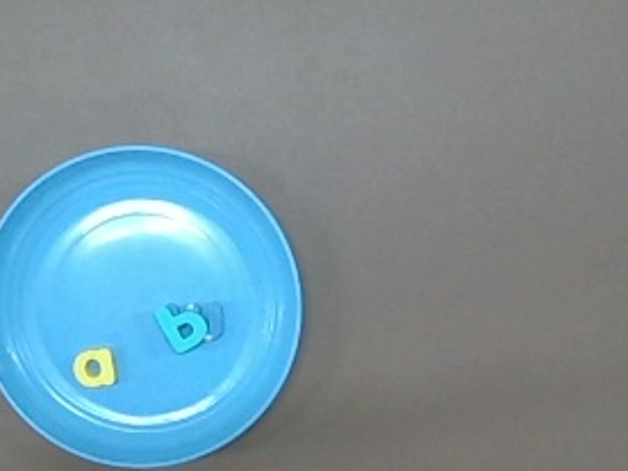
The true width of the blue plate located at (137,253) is 19.7 centimeters.
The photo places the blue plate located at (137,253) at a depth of 55.0 centimeters.
